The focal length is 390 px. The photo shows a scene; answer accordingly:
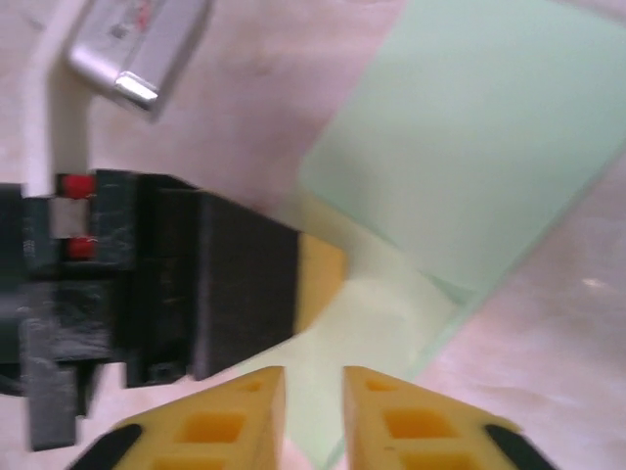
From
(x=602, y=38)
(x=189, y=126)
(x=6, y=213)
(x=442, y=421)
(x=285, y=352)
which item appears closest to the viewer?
(x=442, y=421)

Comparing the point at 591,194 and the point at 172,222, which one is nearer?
the point at 172,222

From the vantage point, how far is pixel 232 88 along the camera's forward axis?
196 mm

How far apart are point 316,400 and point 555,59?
0.16 m

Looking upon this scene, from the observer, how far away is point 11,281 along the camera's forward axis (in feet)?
0.29

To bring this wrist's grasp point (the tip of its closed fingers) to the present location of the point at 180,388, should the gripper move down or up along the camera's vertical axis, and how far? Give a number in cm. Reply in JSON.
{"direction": "down", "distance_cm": 4.5}

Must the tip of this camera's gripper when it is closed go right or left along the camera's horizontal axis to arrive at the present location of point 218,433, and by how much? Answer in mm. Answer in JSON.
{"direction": "left", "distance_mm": 18}

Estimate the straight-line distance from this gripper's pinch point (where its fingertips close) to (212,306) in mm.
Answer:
36

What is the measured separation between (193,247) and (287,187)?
8.0 cm

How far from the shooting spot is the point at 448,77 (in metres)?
0.15

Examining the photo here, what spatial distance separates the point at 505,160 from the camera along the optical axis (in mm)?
138

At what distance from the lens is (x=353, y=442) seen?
0.07m

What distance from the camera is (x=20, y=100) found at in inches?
11.62

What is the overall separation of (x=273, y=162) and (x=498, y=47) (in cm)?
10.3

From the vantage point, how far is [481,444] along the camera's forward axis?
5.8cm

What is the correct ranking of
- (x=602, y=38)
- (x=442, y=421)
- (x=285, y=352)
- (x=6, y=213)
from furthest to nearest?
(x=285, y=352)
(x=602, y=38)
(x=6, y=213)
(x=442, y=421)

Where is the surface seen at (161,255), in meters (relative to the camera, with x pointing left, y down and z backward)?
(0.040, 0.004, -0.102)

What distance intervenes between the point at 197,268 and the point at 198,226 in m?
0.01

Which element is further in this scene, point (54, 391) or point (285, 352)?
point (285, 352)

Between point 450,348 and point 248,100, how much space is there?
0.15m

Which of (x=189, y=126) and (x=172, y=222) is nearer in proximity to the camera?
(x=172, y=222)

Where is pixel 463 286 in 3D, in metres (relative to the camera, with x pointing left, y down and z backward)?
(-0.056, 0.018, -0.143)

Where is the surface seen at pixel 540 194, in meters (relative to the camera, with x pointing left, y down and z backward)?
(-0.079, -0.016, -0.132)

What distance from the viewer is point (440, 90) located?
149 mm

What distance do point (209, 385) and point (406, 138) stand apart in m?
0.15

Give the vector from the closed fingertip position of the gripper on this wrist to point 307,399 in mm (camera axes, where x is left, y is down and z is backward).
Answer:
(3, 37, -79)

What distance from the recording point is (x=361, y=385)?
78mm
